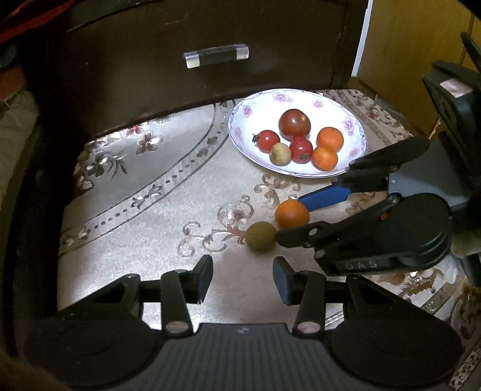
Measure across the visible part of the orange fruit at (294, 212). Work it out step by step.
Actual span ≈ 3.0 cm
Edges: (275, 217), (306, 209)
Span in the image = √((306 - 275)² + (217 - 209)²) = 32 px
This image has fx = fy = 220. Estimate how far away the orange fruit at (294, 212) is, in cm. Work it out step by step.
Distance = focal length × actual span / span in the image = 220 × 3.0 / 32 = 20.6 cm
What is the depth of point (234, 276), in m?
0.198
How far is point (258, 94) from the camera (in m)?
0.306
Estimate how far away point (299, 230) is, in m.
0.175
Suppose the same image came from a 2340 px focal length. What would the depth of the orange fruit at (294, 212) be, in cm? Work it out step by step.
Distance = focal length × actual span / span in the image = 2340 × 3.0 / 32 = 219.4 cm
